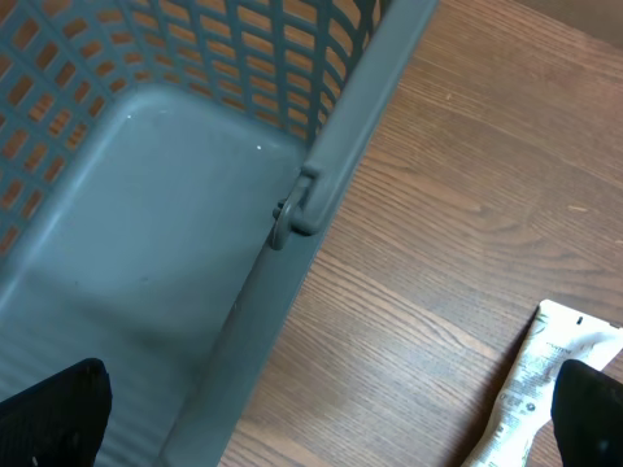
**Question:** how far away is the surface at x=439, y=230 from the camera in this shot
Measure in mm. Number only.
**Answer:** 420

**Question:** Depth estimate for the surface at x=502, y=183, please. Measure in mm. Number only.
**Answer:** 431

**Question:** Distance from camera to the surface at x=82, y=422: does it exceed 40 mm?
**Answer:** Yes.

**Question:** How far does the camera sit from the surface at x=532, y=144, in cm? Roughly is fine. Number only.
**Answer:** 44

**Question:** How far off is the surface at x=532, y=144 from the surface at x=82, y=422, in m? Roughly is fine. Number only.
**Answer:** 0.47

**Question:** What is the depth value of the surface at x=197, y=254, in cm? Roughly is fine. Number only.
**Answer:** 39

